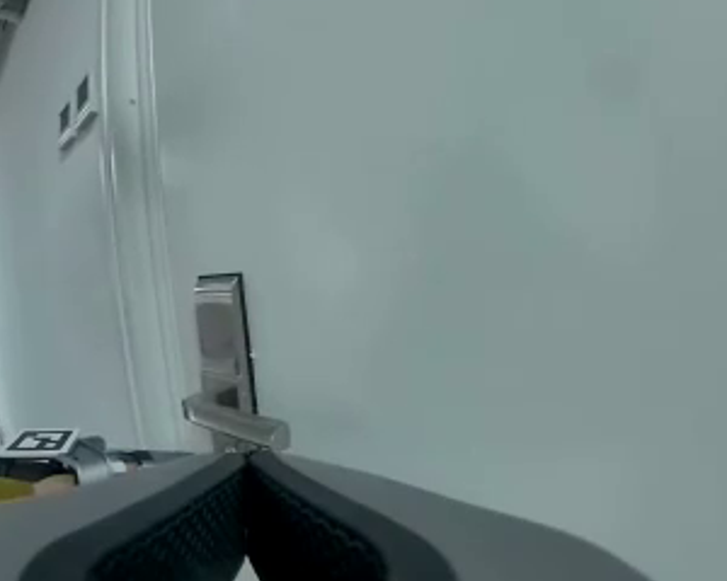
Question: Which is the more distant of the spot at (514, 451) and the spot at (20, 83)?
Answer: the spot at (20, 83)

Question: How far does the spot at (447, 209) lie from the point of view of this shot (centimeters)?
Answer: 23.8 cm

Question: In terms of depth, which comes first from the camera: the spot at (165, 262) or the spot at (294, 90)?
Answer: the spot at (294, 90)

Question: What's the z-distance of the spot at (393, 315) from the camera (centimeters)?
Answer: 26.6 cm

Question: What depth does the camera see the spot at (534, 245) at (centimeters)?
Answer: 21.6 cm

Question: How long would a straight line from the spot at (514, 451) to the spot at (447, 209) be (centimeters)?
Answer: 16.1 cm

